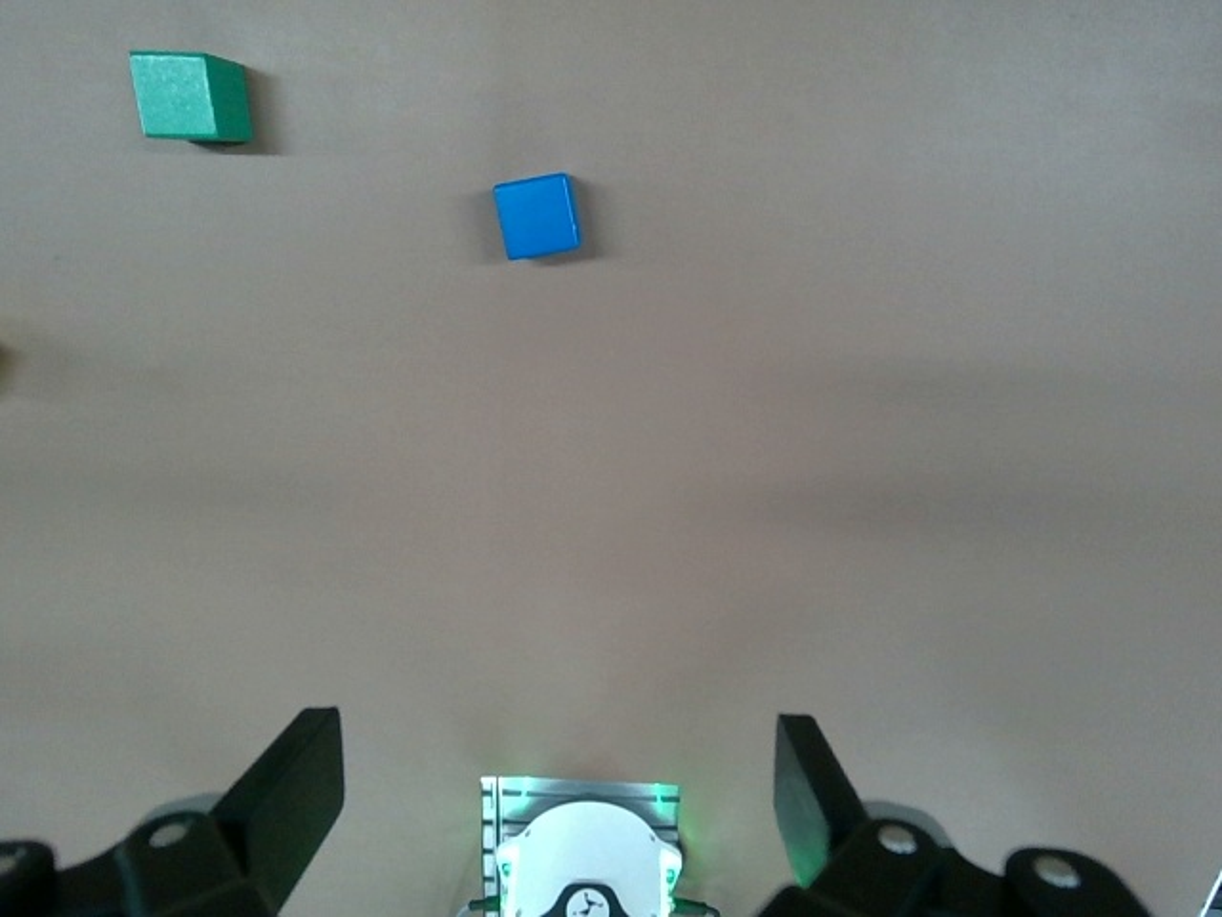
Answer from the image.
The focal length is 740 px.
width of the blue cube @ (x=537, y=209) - 5.0 centimeters.
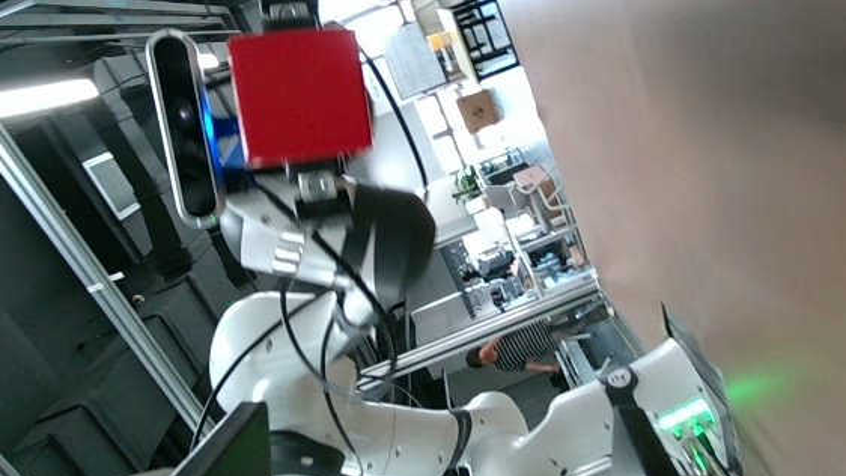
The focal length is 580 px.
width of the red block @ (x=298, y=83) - 6.5 centimeters.
